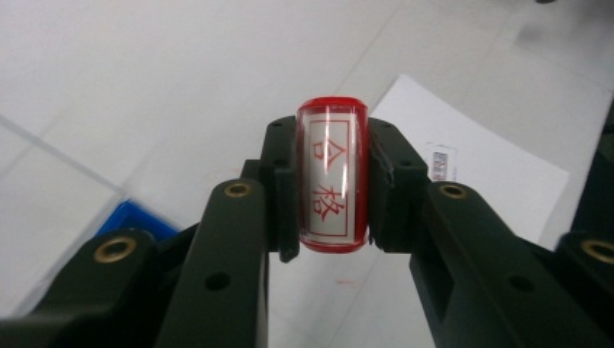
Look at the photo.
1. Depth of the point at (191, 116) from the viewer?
approximately 0.24 m
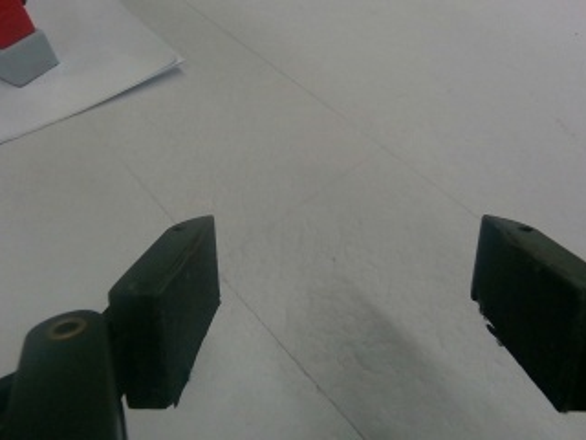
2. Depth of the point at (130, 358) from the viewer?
approximately 0.07 m
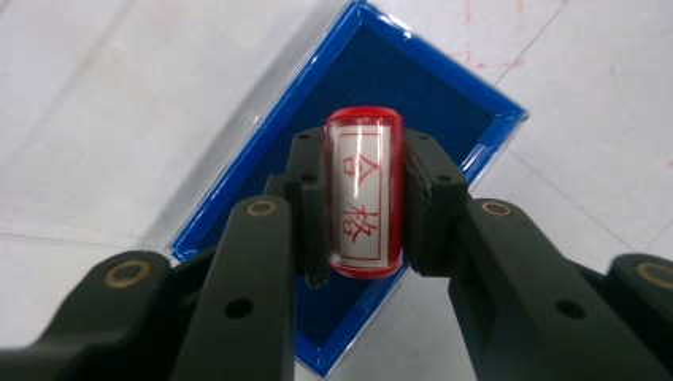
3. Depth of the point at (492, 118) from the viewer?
approximately 0.14 m
